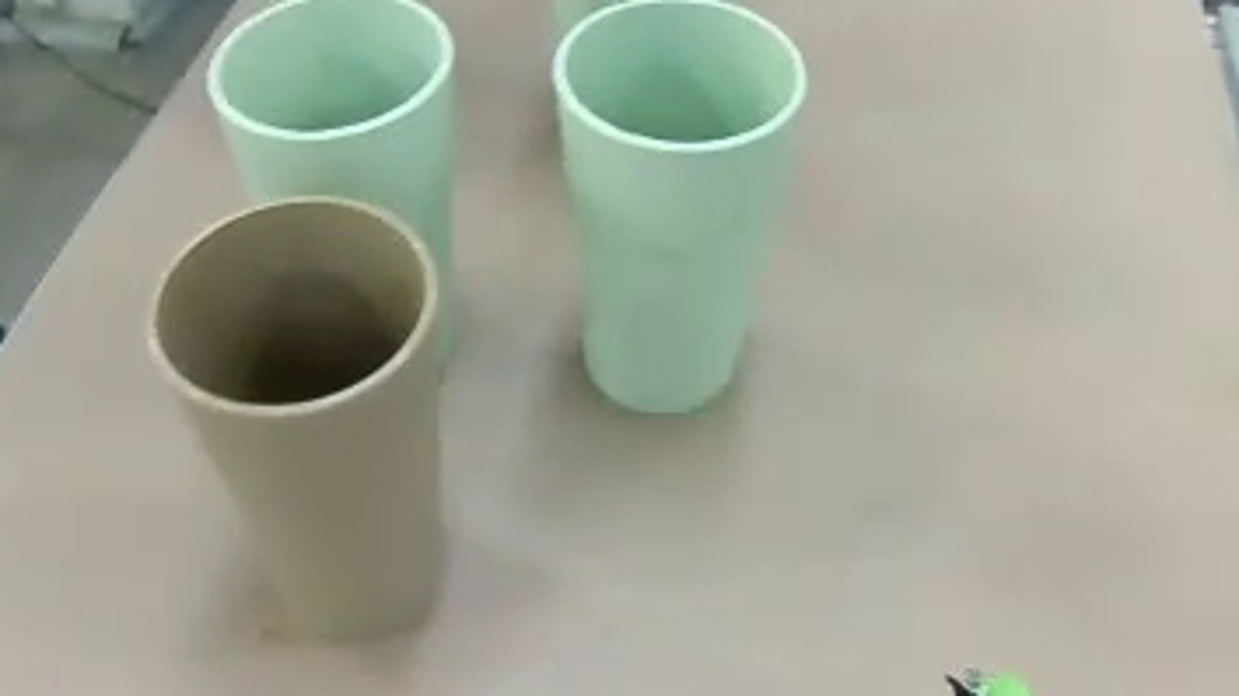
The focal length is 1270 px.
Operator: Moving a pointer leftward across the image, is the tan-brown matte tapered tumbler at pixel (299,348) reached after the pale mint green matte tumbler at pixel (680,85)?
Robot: yes
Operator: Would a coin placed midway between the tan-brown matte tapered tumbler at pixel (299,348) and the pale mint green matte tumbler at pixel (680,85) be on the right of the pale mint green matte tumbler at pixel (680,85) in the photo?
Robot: no
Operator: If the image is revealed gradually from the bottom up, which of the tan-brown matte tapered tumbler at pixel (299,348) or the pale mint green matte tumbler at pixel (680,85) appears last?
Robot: the pale mint green matte tumbler
